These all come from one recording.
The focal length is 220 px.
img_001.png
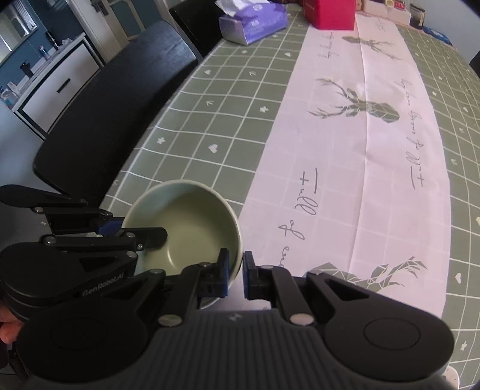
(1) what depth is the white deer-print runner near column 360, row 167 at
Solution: 11 inches
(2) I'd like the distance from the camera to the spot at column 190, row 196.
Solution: 7 inches
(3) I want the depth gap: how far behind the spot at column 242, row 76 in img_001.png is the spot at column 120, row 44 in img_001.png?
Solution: 37 inches
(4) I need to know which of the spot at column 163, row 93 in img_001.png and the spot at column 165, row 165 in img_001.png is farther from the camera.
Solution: The spot at column 163, row 93 in img_001.png
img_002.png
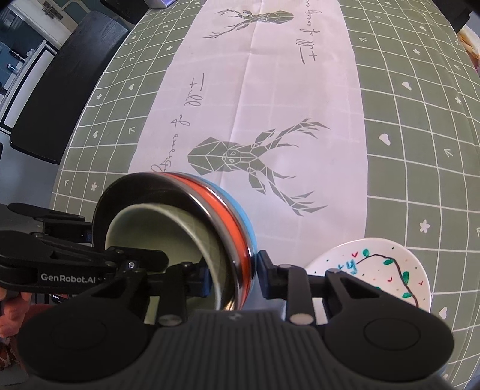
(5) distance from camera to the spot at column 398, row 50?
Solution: 9 inches
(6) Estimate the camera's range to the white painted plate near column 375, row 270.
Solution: 6 inches
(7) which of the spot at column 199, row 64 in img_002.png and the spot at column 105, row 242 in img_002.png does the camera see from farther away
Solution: The spot at column 199, row 64 in img_002.png
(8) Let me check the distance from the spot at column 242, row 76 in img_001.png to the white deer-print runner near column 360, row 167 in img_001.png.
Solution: 11 inches
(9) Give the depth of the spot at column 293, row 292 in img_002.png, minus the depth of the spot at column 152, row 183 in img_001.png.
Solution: -10 inches
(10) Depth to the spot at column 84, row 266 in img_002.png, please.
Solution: 4 inches
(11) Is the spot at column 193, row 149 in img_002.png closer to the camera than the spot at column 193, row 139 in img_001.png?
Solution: Yep
